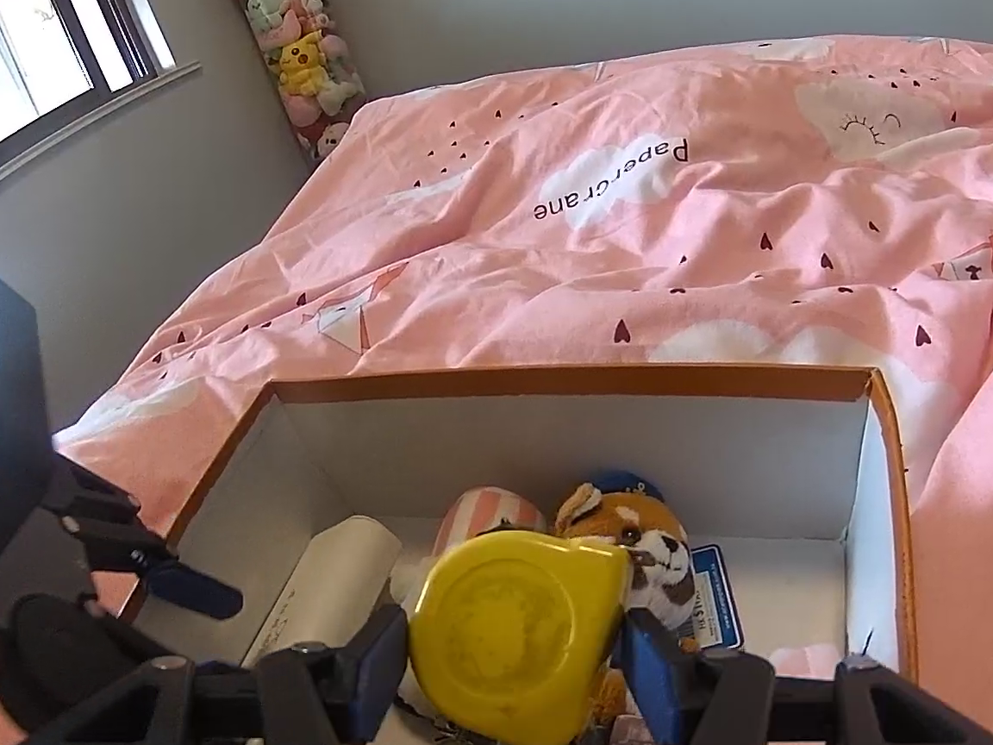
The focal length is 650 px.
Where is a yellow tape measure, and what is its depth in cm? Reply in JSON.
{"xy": [520, 639], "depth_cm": 13.8}
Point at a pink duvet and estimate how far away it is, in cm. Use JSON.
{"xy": [787, 234], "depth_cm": 46.5}
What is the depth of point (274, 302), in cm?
62.1
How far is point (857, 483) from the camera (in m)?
0.27
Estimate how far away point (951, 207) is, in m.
0.43
